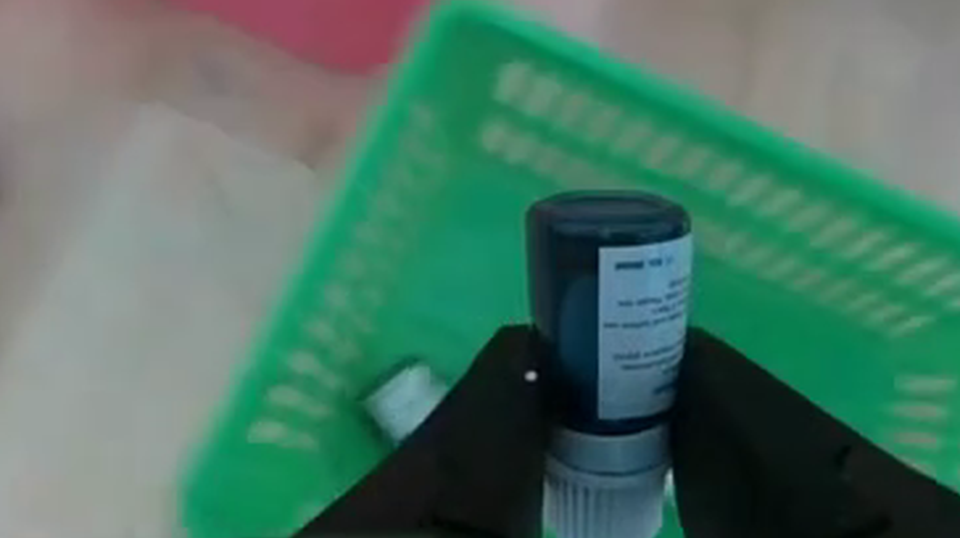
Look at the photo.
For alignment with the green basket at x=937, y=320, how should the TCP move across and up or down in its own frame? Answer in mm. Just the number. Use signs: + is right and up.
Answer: (88, -38)
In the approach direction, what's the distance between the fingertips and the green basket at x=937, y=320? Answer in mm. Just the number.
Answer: 85
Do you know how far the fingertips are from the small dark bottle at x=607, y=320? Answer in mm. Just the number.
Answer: 19
